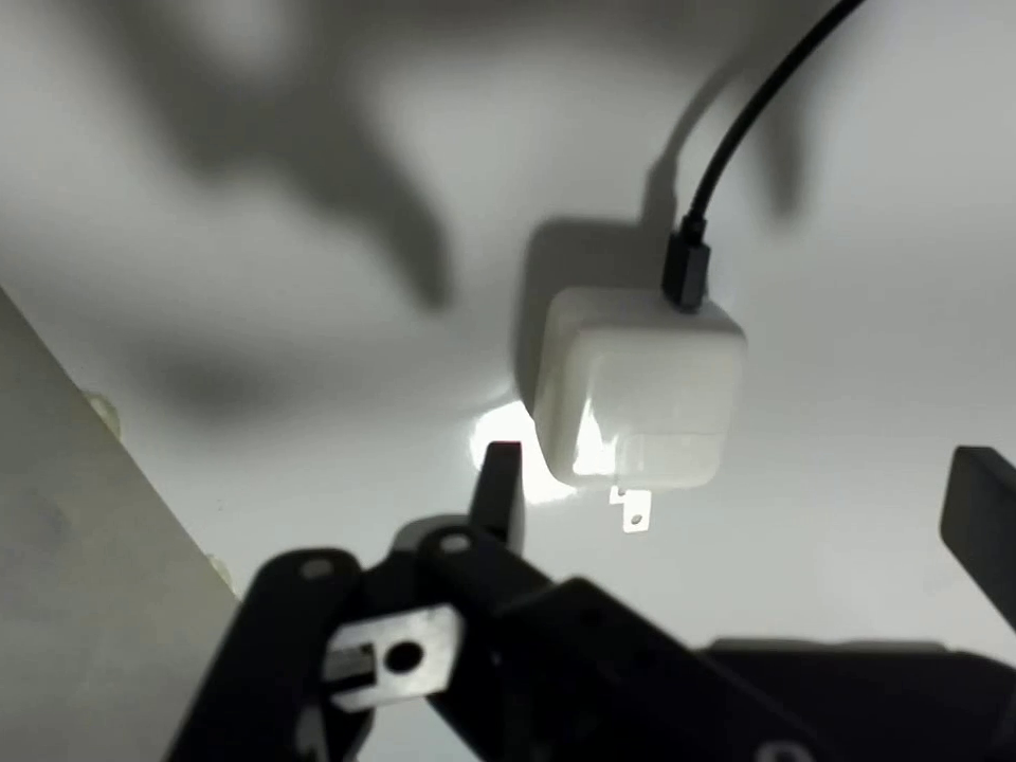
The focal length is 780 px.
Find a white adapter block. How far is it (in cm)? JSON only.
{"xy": [641, 361], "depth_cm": 16.9}
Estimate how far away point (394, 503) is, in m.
0.209
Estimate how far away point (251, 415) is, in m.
0.190
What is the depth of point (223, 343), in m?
0.180
